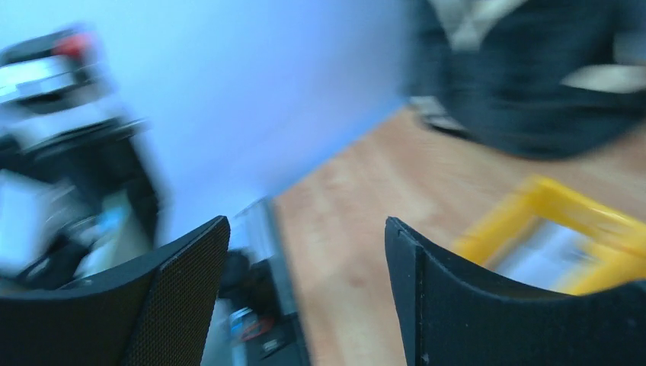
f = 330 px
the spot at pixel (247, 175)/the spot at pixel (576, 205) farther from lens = the spot at pixel (247, 175)
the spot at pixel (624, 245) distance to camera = 34.8 centimetres
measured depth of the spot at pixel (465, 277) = 7.9 centimetres
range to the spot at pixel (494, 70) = 43.5 centimetres
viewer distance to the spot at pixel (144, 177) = 31.9 centimetres
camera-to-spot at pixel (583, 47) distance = 42.5 centimetres
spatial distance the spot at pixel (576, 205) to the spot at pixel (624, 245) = 5.7 centimetres
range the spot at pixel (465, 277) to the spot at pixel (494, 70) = 44.2 centimetres
